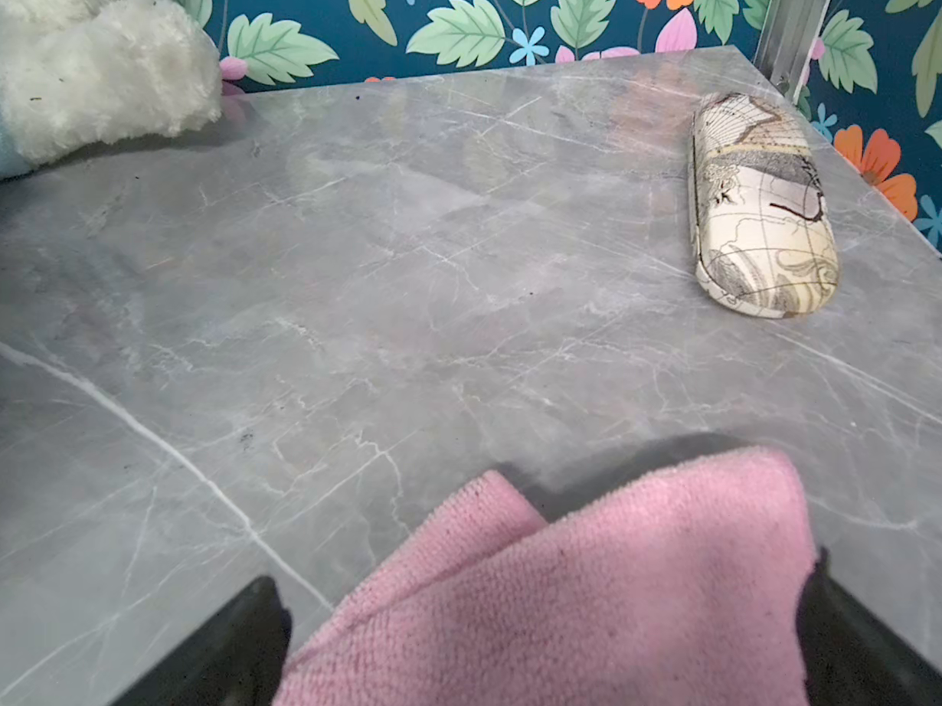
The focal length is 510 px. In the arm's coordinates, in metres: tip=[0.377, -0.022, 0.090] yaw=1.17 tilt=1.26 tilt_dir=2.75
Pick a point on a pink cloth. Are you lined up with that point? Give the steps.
Pink cloth: at (580, 649)
Spot straight below the gripper: (529, 670)
Error right in the picture ≈ 0.012 m
Error up in the picture ≈ 0.004 m
Picture right, in the arm's axes = (cos(yaw), sin(yaw)) = (cos(1.17), sin(1.17)) = (0.390, 0.921)
Picture up, in the arm's axes = (-sin(yaw), cos(yaw)) = (-0.921, 0.390)
Move = error right × picture right + error up × picture up = 0.012 × (0.390, 0.921) + 0.004 × (-0.921, 0.390) = (0.001, 0.013) m
Target = tip + move = (0.377, -0.022) + (0.001, 0.013) = (0.378, -0.009) m
Distance to move = √(0.001² + 0.013²) = 0.013 m
Lined up (within 0.02 m)? 0.013 < 0.02, so yes
